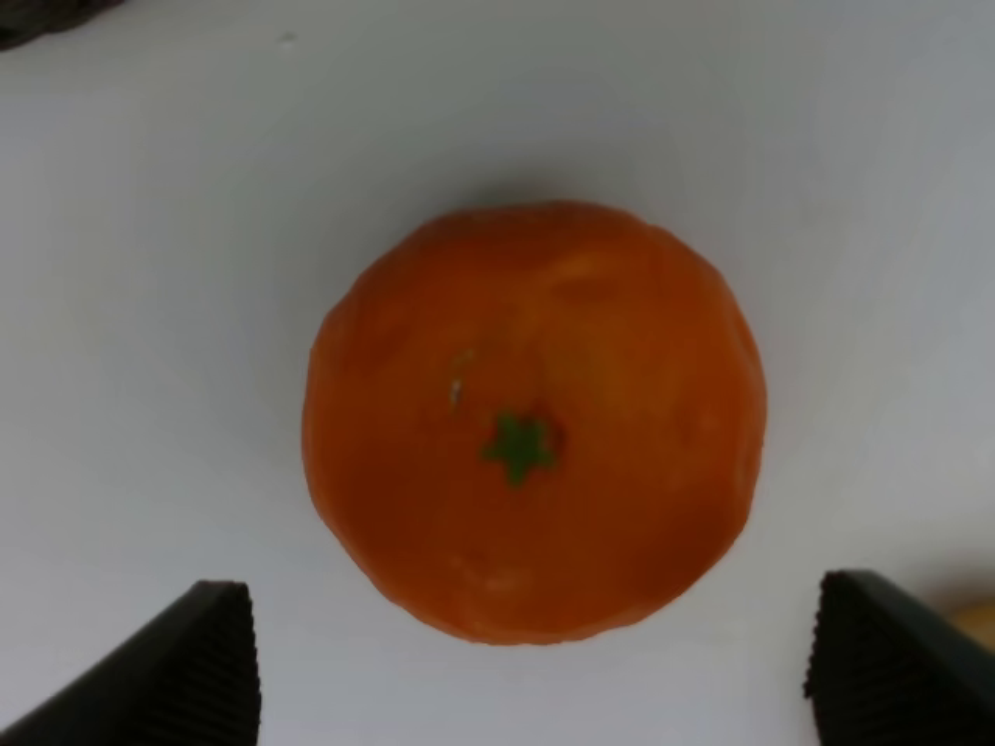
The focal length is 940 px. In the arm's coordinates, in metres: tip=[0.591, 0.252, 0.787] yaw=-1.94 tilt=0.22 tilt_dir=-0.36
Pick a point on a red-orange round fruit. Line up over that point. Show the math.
Red-orange round fruit: pixel (537, 403)
Spot straight below the gripper: (528, 552)
Error right in the image ≈ 0.001 m
Error up in the image ≈ 0.023 m
Image right, in the arm's axes = (cos(yaw), sin(yaw)) = (cos(-1.94), sin(-1.94)) = (-0.361, -0.933)
Image up, in the arm's axes = (-sin(yaw), cos(yaw)) = (0.933, -0.361)
Move = error right × image right + error up × image up = 0.001 × (-0.361, -0.933) + 0.023 × (0.933, -0.361) = (0.021, -0.009) m
Goal = tip + move = (0.591, 0.252) + (0.021, -0.009) = (0.612, 0.243) m
Distance to move = √(0.021² + (-0.009)²) = 0.023 m
Lined up to begin with (within 0.02 m)? 0.023 ≥ 0.02, so no
